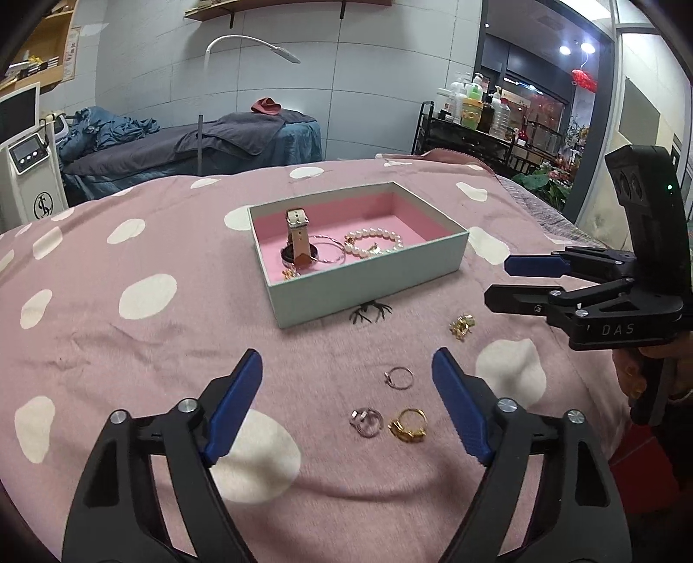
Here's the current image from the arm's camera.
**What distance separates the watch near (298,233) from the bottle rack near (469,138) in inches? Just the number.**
35.3

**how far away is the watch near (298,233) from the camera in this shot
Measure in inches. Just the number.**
9.8

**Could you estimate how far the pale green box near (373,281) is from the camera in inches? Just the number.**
8.9

